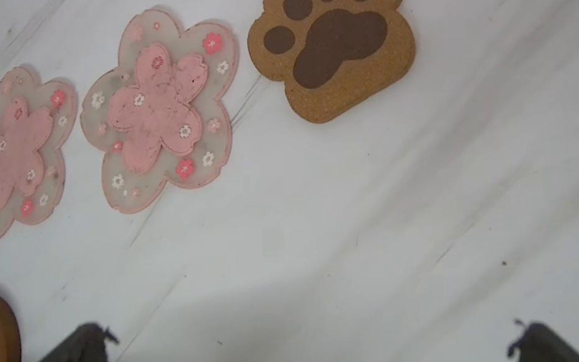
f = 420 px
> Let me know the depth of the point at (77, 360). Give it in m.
approx. 0.093 metres
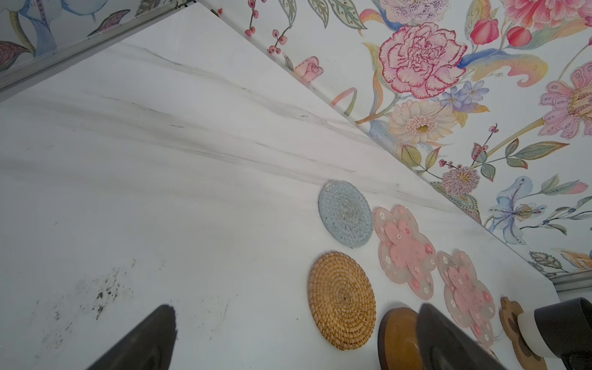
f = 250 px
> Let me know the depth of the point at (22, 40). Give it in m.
approx. 0.286 metres
